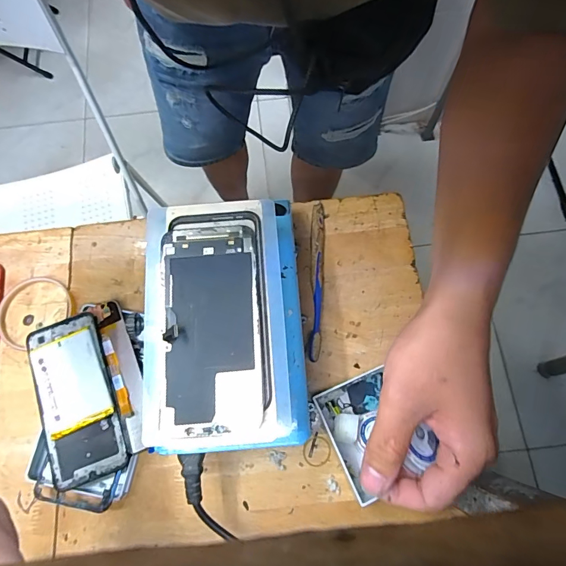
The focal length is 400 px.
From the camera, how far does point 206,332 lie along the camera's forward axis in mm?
299

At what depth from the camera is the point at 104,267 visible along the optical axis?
466 millimetres

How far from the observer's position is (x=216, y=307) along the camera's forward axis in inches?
11.98

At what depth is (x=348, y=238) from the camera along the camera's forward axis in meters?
0.468

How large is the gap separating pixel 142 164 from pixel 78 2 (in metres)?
0.684

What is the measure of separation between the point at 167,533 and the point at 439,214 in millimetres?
378

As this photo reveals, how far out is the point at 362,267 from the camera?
45.7 centimetres

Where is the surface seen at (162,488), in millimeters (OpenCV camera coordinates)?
(-119, 202, 393)

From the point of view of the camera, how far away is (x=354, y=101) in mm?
642

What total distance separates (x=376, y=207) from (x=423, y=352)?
27.8 centimetres

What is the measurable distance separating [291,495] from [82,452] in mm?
206

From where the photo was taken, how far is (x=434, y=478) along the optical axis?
0.763 ft

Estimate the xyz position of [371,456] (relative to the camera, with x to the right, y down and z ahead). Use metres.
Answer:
(0.054, 0.106, 0.243)

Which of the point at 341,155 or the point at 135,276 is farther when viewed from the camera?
the point at 341,155

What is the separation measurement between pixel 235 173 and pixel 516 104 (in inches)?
31.09

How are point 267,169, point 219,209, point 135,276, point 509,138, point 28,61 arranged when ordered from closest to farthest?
point 509,138 → point 219,209 → point 135,276 → point 267,169 → point 28,61

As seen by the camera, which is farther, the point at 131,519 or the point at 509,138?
the point at 131,519

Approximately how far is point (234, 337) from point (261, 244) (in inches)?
3.12

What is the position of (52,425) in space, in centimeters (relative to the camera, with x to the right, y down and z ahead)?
(-22.5, 13.9, 38.9)

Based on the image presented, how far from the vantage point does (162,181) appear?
4.241ft

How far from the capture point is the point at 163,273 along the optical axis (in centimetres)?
31.7

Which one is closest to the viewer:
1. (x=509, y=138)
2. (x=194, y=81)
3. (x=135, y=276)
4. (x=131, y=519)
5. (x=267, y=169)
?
(x=509, y=138)
